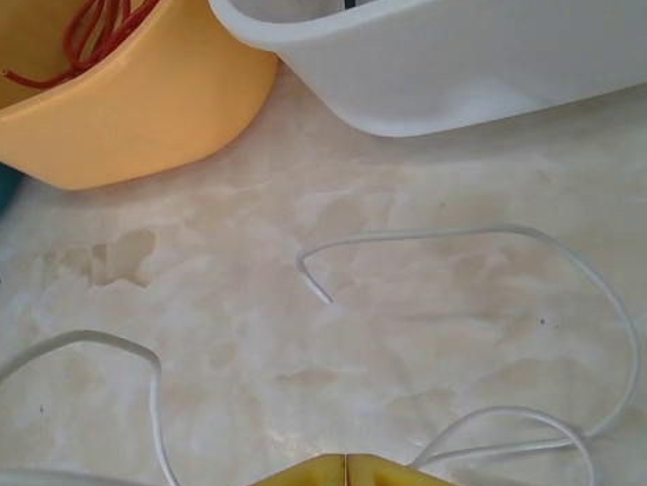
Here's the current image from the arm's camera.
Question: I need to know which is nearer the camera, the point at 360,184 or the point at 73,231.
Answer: point at 360,184

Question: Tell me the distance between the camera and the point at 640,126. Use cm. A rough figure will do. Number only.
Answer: 15

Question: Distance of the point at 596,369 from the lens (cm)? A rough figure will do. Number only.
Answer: 13

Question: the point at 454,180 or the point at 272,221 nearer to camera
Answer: point at 454,180

